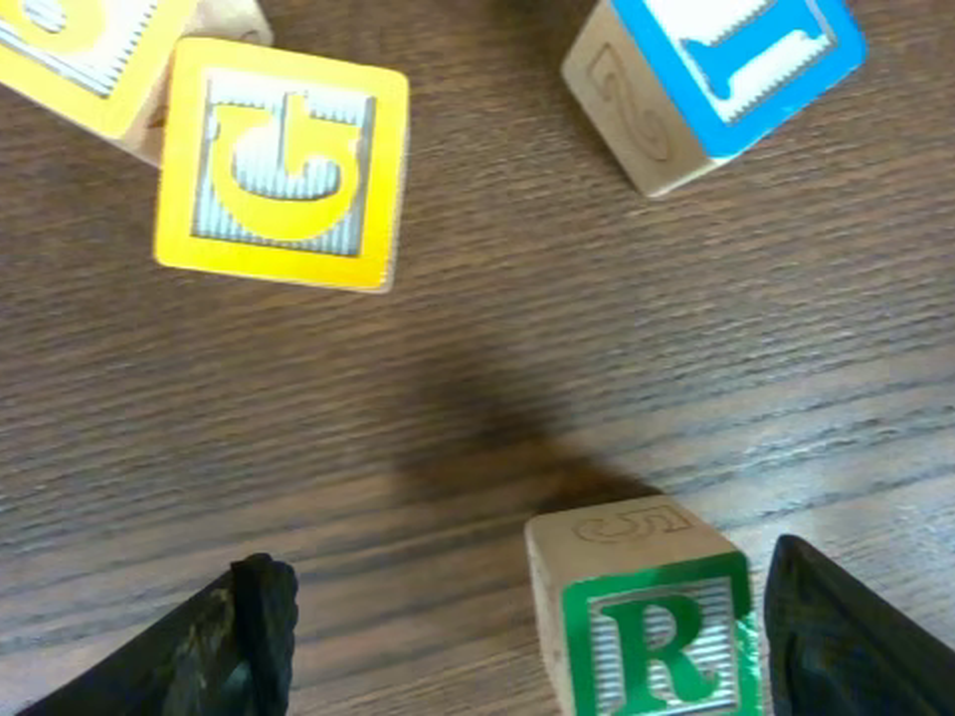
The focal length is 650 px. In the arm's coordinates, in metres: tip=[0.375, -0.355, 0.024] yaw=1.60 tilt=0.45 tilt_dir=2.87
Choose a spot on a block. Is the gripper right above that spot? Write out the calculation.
Block: at (691, 72)
Going straight down, the gripper lands at: (482, 527)
Error right in the picture ~ 0.026 m
Error up in the picture ~ 0.076 m
Picture right, in the arm's axes = (cos(yaw), sin(yaw)) = (cos(1.60), sin(1.60)) = (-0.029, 1.000)
Picture up, in the arm's axes = (-sin(yaw), cos(yaw)) = (-1.000, -0.029)
Move = error right * picture right + error up * picture up = 0.026 * (-0.029, 1.000) + 0.076 * (-1.000, -0.029) = (-0.077, 0.024) m
New position = tip + move = (0.375, -0.355) + (-0.077, 0.024) = (0.298, -0.331) m
Distance to move = sqrt((-0.077)**2 + 0.024**2) = 0.081 m
Lined up (within 0.02 m)? 0.081 >= 0.02, so no
